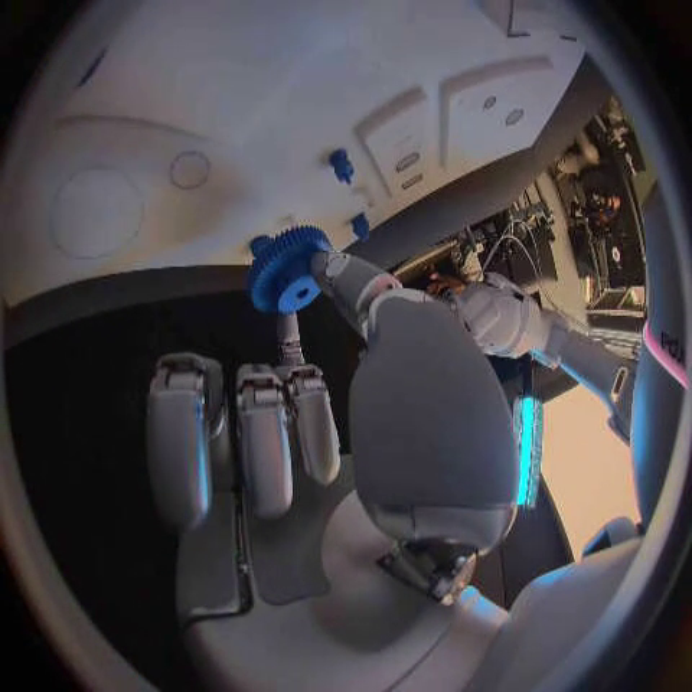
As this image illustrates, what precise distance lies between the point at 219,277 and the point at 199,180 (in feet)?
0.479

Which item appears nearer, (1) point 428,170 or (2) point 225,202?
(2) point 225,202

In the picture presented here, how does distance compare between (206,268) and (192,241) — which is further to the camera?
(206,268)

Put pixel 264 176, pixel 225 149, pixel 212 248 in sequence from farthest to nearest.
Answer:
1. pixel 212 248
2. pixel 264 176
3. pixel 225 149

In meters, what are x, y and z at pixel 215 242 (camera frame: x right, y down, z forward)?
(-0.114, -0.075, 0.145)

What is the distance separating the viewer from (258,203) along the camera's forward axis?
134 millimetres

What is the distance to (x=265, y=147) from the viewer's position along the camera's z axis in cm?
9.1

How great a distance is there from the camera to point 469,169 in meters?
0.182

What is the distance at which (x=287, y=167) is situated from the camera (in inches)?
4.52

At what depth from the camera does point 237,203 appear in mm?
121

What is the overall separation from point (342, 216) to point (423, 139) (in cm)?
11.8

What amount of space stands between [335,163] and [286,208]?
0.188ft

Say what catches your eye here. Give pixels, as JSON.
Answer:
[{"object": "gear", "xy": [287, 270]}]

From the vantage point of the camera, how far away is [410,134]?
11.2 centimetres

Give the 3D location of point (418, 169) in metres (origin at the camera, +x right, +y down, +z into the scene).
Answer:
(0.079, -0.145, 0.159)

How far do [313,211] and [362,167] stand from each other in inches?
2.39

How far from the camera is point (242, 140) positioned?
78 mm

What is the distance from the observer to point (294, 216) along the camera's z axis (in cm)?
17.4
